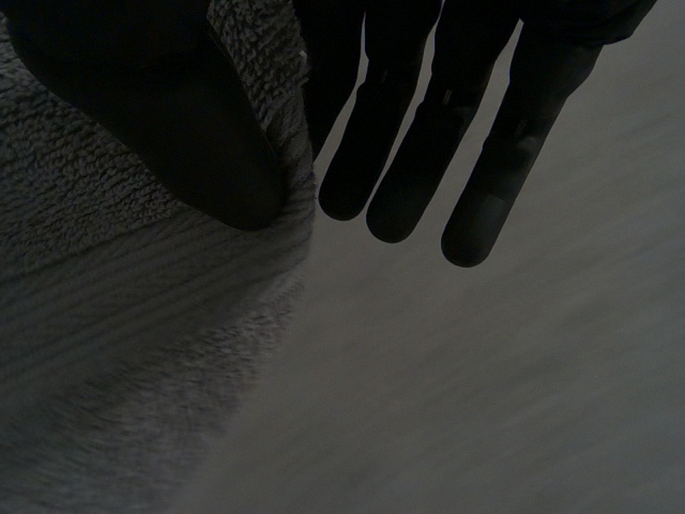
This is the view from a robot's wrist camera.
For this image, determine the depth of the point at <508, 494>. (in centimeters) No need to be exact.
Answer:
Approximately 43 cm
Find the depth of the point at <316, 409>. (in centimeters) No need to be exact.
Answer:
Approximately 42 cm
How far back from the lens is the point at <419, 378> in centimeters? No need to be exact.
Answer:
Approximately 42 cm
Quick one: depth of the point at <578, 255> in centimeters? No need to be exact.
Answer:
Approximately 43 cm
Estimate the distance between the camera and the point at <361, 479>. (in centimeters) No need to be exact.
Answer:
Approximately 42 cm
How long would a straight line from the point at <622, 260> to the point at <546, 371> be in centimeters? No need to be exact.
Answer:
Approximately 14 cm
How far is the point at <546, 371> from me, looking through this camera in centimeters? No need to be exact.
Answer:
Approximately 43 cm
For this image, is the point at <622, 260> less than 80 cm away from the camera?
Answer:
Yes
